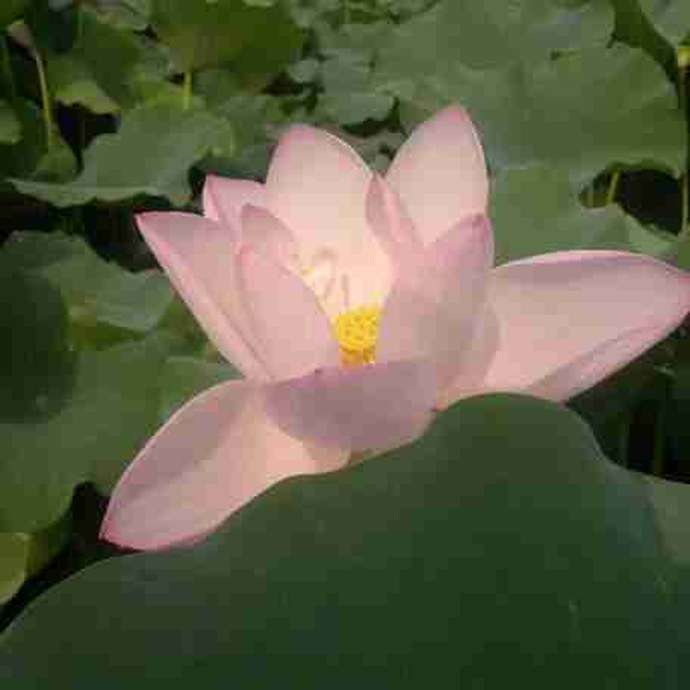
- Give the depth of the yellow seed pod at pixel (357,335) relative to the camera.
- approximately 723mm
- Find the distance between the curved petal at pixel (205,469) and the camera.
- approximately 674mm
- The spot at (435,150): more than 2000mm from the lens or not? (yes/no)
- no
